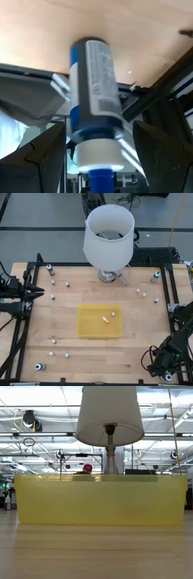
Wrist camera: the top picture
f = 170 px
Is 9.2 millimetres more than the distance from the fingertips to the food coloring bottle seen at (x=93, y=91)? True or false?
False.
